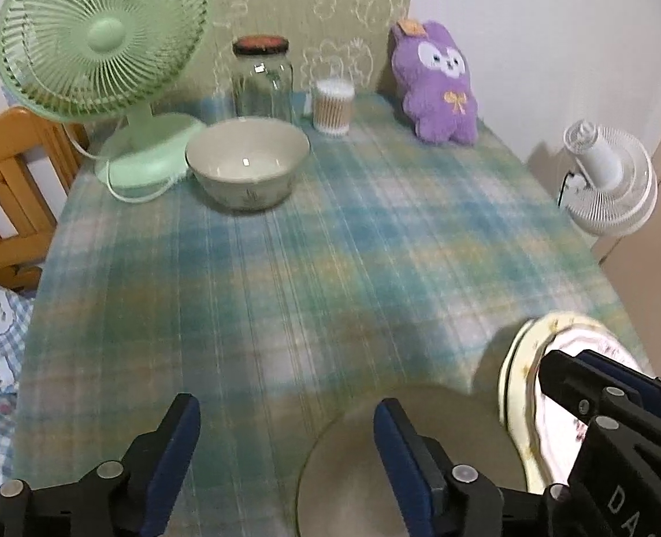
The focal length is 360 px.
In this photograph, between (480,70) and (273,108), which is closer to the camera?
(273,108)

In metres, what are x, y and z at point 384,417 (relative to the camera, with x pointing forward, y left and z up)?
(0.101, -0.017, -0.045)

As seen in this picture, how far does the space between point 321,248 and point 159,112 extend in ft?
1.274

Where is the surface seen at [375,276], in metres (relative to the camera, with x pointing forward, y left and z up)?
(0.335, -0.042, -0.007)

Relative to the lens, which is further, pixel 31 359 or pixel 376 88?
pixel 376 88

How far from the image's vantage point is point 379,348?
28.7 cm

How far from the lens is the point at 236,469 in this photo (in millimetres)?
211

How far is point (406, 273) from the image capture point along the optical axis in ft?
1.121

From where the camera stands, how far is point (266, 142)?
37.6 cm

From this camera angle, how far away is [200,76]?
1.591 feet

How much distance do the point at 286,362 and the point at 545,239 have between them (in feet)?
1.233

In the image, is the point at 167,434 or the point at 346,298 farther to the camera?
the point at 346,298

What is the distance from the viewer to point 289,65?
40.8cm

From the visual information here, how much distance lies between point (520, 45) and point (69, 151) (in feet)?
2.831

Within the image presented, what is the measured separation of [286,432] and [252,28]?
1.778 ft

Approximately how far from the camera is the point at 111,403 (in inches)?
8.82

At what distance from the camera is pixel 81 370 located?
23.5cm
